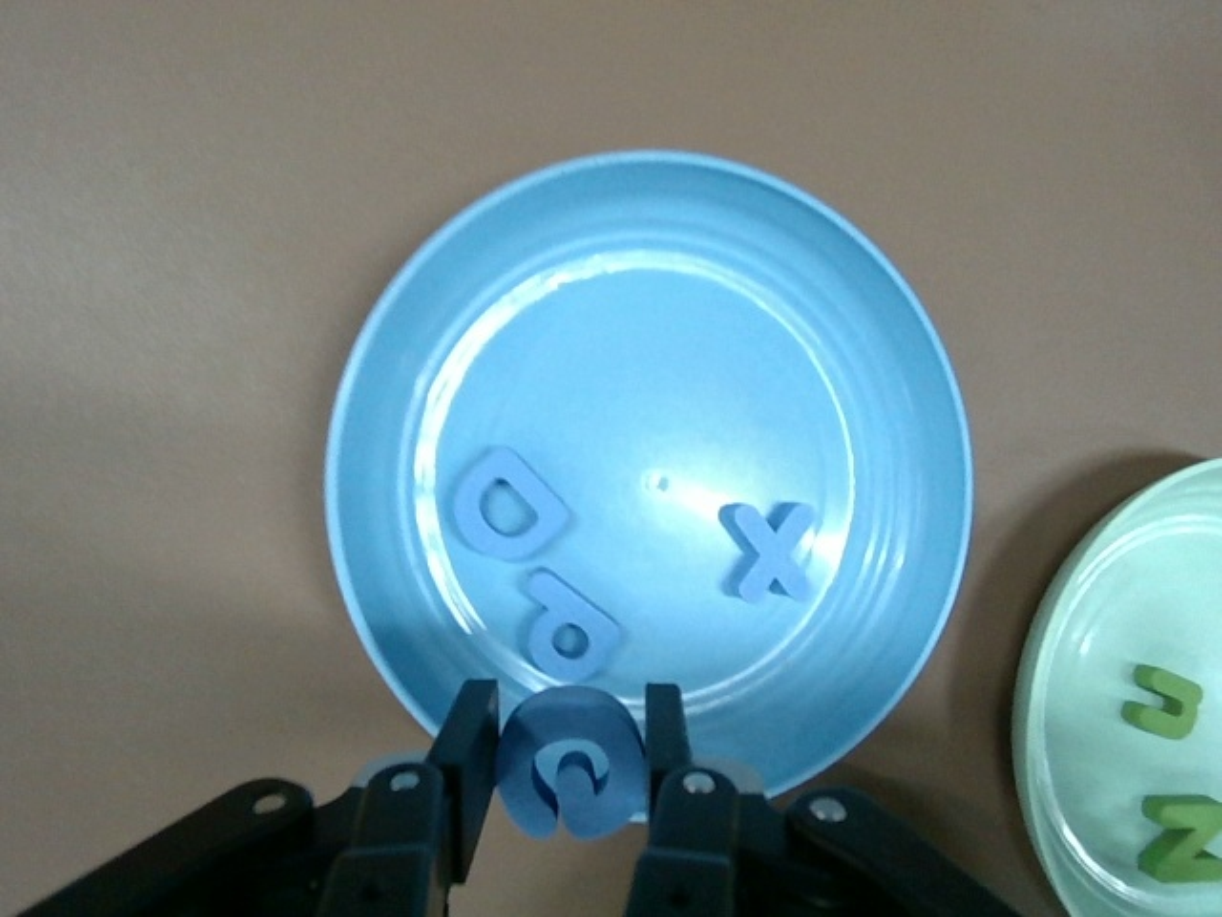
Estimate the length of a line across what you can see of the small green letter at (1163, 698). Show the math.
Physical size ≈ 2.3 cm
Opposite edges: (1153, 732), (1171, 674)
Size in the image = √((1171 - 1153)² + (732 - 674)²) = 61 px
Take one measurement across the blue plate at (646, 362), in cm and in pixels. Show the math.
Physical size ≈ 19.8 cm
Opposite edges: (336, 401), (969, 517)
Size in the image = √((969 - 336)² + (517 - 401)²) = 644 px
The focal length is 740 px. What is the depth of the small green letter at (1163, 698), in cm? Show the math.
Depth = focal length × physical size / size in the image = 740 × 2.3 / 61 = 27.9 cm
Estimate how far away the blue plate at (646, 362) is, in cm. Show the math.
Depth = focal length × physical size / size in the image = 740 × 19.8 / 644 = 22.8 cm
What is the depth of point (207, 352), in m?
0.217
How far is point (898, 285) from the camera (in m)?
0.235
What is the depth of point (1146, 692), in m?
0.276
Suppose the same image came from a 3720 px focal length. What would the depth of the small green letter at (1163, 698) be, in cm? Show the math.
Depth = focal length × physical size / size in the image = 3720 × 2.3 / 61 = 140.3 cm
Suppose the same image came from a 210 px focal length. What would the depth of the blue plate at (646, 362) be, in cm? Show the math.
Depth = focal length × physical size / size in the image = 210 × 19.8 / 644 = 6.5 cm
